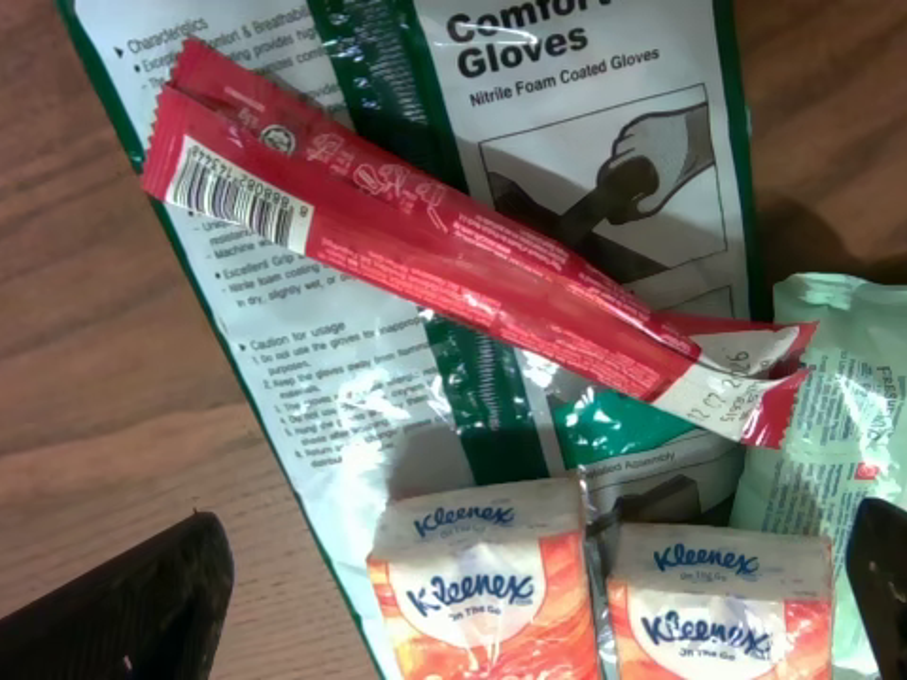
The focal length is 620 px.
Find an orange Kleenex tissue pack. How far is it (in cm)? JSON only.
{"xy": [477, 560], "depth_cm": 14.2}
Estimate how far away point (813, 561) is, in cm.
14.0
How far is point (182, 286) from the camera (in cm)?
15.8
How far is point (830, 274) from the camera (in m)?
0.14
